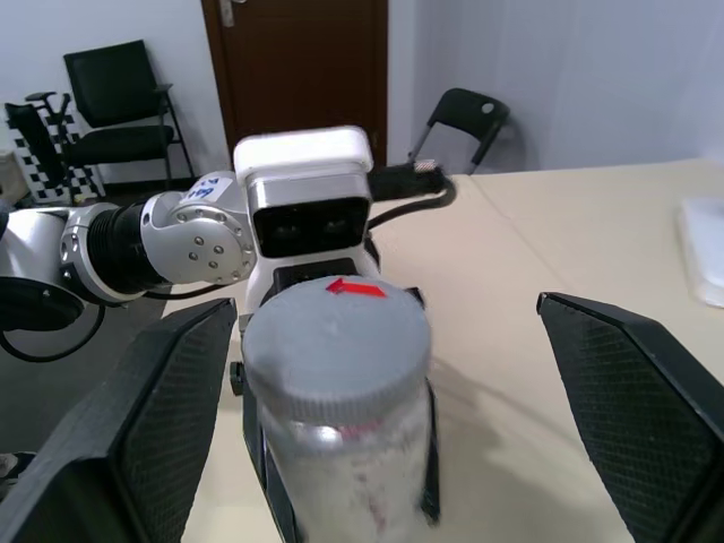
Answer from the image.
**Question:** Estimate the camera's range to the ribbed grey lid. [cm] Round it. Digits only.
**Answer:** 10

